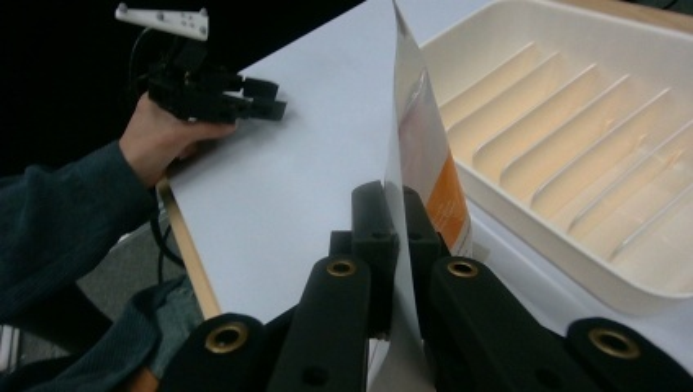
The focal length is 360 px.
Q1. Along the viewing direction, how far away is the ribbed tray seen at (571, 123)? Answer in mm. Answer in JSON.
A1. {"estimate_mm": 252}

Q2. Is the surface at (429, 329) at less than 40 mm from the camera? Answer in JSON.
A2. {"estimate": false}

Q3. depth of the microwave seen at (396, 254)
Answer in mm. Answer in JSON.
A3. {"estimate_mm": null}

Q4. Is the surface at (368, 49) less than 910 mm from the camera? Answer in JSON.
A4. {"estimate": true}

